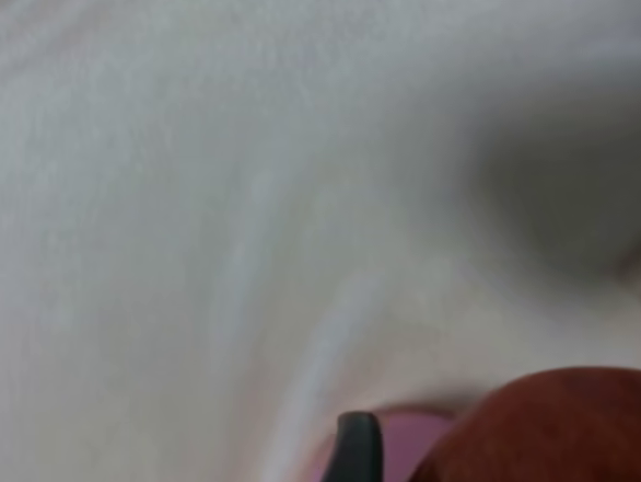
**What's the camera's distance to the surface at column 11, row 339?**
Close to 237 mm.

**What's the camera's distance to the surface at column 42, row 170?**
Close to 213 mm.

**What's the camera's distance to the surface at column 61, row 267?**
Close to 227 mm.

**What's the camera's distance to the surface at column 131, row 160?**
Close to 212 mm.

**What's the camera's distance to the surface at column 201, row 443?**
Close to 259 mm.

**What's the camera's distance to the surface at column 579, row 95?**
Close to 209 mm.

